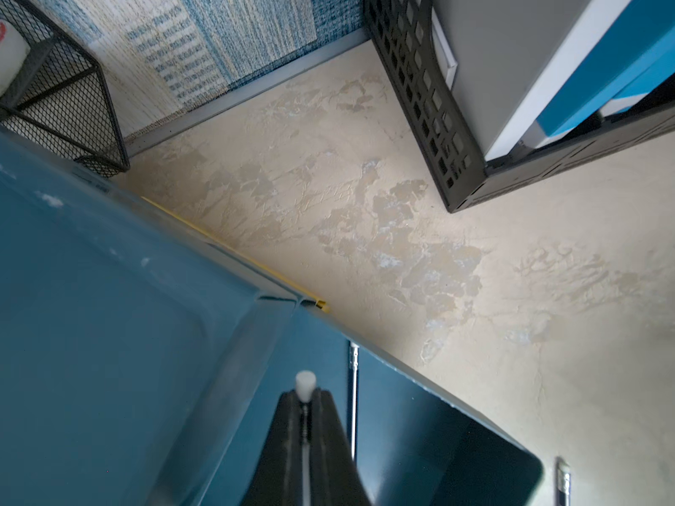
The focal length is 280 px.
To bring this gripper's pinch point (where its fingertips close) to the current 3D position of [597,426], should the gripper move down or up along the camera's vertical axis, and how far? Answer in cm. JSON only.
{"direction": "down", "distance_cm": 8.6}

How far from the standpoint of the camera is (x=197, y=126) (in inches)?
13.12

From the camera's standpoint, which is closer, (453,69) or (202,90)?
(453,69)

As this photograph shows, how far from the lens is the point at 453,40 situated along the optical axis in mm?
207

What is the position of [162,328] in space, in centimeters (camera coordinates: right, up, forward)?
(-5.0, -2.0, 7.6)

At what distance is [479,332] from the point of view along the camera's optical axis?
27.7cm

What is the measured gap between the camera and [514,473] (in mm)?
155

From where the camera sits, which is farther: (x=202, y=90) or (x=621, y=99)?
(x=202, y=90)

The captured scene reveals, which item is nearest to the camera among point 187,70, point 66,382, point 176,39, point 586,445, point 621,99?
point 66,382

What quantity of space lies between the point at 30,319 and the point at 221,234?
0.236 metres

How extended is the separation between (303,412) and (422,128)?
0.906ft

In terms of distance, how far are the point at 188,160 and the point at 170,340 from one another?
313mm

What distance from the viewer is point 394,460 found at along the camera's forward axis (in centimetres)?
21.1

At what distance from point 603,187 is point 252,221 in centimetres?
34.3

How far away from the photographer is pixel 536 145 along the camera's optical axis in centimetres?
21.0

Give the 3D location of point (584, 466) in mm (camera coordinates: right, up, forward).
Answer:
(201, -165, 257)

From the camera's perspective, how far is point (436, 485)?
20.3cm

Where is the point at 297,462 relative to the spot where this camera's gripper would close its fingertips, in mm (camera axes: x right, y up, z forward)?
(0, 4, -31)

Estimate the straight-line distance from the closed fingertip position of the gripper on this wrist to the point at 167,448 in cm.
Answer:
4.3

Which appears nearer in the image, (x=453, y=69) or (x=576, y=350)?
(x=453, y=69)

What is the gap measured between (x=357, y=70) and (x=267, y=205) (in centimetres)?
18.1

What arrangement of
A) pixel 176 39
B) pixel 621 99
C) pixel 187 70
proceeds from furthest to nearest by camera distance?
pixel 187 70, pixel 176 39, pixel 621 99

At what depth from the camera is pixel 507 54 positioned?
0.156 meters

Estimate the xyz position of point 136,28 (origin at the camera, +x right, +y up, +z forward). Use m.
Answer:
(-0.203, 0.213, 0.264)

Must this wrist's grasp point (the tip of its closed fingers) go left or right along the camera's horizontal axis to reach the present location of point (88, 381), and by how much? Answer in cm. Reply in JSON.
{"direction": "left", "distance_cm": 6.2}

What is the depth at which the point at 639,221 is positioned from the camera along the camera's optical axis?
0.281 m

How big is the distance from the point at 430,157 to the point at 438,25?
0.105 metres
